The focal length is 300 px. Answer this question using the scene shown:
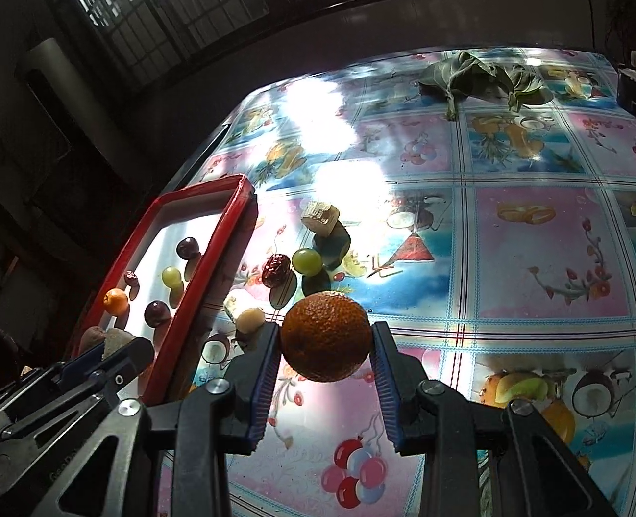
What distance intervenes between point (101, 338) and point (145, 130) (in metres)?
1.796

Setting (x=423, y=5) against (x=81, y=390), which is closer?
(x=81, y=390)

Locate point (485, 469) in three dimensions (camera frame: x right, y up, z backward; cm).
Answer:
(9.2, -11.8, -11.7)

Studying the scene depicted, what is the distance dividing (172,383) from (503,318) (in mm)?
274

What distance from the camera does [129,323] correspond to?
31.3cm

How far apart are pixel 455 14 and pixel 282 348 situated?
1.306m

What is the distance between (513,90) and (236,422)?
17.41 inches

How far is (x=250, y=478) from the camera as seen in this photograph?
163mm

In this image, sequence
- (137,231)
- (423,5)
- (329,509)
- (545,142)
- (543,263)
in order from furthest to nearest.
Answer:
(423,5), (137,231), (545,142), (543,263), (329,509)

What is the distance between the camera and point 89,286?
4.574 feet

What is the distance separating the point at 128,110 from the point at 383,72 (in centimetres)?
186.6

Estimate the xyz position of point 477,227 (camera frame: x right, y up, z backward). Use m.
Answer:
(0.126, 0.024, -0.215)

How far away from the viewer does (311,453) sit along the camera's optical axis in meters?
0.163

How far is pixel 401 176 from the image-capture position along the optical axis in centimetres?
28.3

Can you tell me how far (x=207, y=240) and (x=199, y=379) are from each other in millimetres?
173

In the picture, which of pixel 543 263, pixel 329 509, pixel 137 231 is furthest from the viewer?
pixel 137 231

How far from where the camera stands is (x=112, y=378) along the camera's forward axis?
0.115 metres

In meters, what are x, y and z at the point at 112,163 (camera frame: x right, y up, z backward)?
(-1.286, 0.585, -1.494)

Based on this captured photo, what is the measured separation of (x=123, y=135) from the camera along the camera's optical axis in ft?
5.087

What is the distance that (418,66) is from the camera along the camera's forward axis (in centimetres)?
40.7

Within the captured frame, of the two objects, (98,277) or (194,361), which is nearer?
(194,361)

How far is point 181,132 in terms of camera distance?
1.555m

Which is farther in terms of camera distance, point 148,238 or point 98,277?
point 98,277
